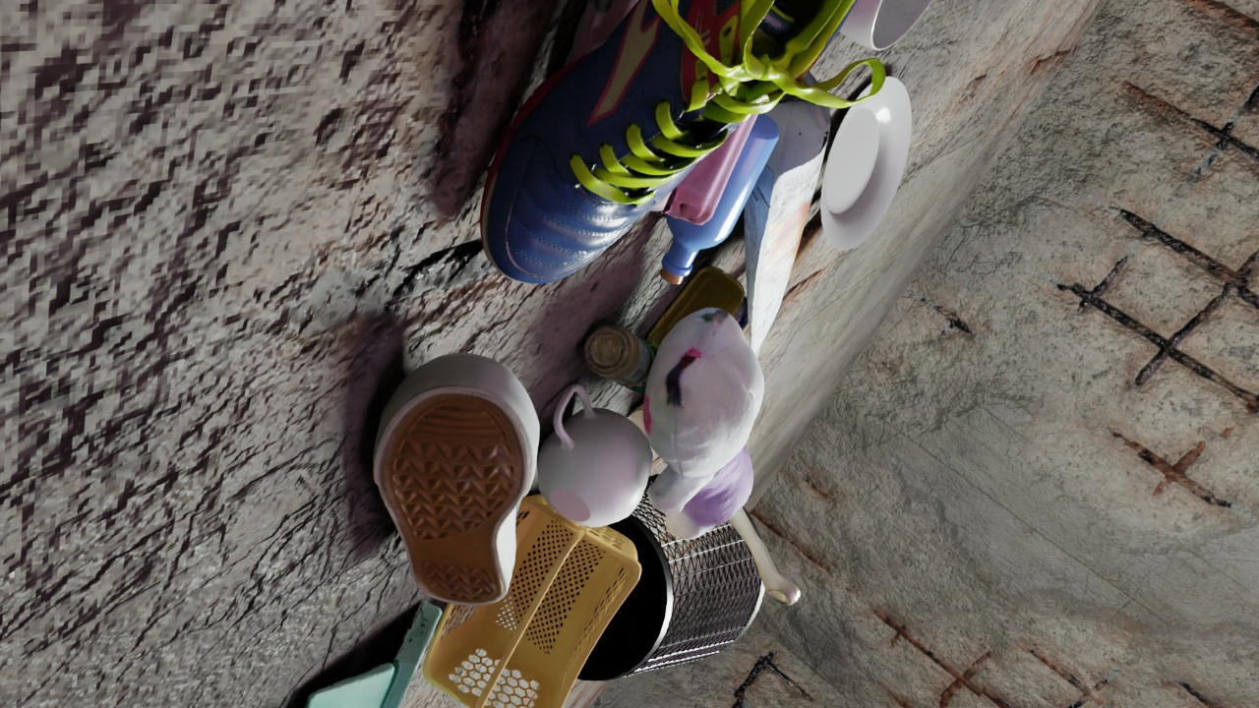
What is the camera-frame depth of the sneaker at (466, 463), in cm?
54.0
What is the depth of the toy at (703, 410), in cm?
72.0
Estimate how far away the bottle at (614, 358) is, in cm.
69.7
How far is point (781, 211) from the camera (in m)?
0.71
